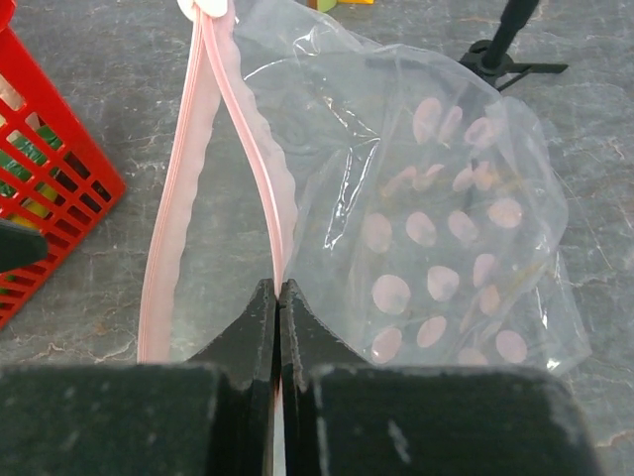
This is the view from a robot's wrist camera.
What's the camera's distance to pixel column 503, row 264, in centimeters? 36.1 centimeters
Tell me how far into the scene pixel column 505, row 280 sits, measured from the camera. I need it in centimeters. 35.9 centimeters
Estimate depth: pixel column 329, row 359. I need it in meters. 0.081 meters
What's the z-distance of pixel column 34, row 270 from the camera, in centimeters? 35.2 centimeters
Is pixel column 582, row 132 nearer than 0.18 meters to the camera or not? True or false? false
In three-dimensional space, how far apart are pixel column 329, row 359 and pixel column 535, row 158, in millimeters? 375 millimeters
